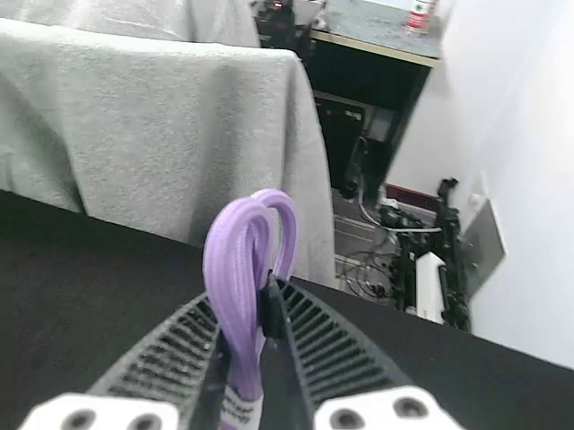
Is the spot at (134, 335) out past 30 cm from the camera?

Yes.

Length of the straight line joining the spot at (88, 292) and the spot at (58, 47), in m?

0.281 m.

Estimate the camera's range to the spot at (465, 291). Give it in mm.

1263 mm.

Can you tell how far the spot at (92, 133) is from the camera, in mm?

520 mm.

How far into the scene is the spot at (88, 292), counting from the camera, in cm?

47.5 cm.

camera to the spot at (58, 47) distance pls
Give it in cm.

46.0 cm.

